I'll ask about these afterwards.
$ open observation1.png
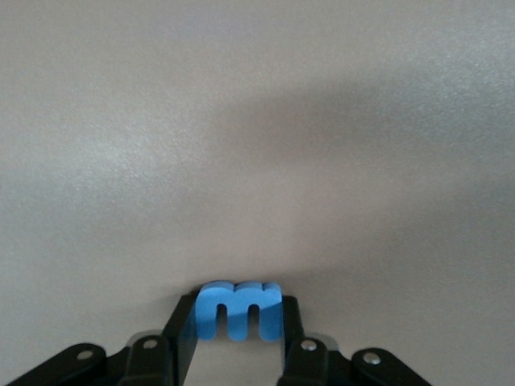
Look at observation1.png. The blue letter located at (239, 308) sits 149 millimetres from the camera.
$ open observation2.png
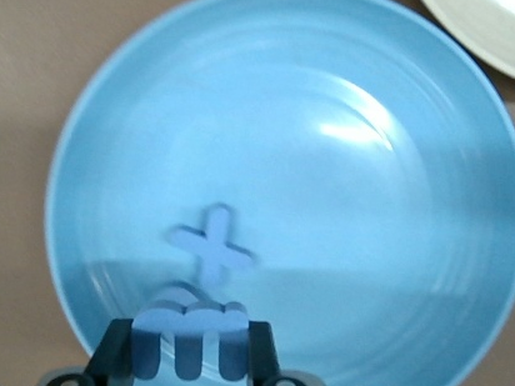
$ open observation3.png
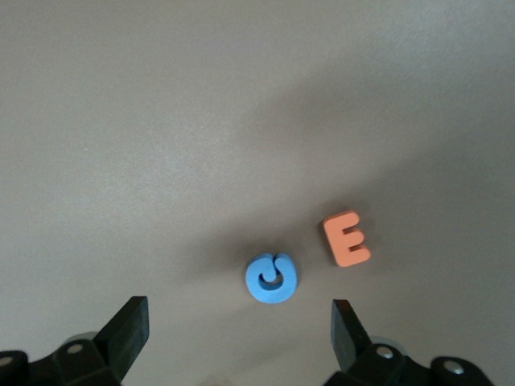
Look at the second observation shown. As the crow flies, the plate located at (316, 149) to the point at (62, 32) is 125 millimetres.
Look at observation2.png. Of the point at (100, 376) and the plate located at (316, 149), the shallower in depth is the point at (100, 376).
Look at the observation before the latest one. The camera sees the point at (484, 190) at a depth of 213 millimetres.
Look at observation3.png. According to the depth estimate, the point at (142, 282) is 212 millimetres from the camera.
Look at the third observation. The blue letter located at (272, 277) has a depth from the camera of 196 millimetres.
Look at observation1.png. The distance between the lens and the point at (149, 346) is 115 millimetres.
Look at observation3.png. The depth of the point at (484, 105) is 174 millimetres.
